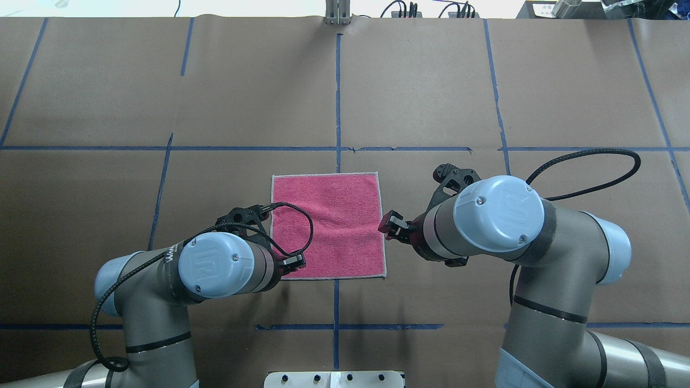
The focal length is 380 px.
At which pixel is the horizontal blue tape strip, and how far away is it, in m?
(2, 147), 0.890 m
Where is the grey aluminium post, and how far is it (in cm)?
(337, 12), 98.9 cm
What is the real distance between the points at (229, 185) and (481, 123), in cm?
62.2
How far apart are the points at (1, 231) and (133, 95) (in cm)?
41.2
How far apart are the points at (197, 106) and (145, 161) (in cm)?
18.0
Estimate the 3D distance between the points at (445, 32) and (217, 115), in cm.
64.4
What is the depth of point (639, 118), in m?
0.934
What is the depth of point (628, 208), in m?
0.854
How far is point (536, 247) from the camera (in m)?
0.391
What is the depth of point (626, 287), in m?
0.791
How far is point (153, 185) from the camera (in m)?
0.859
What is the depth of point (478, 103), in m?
0.948
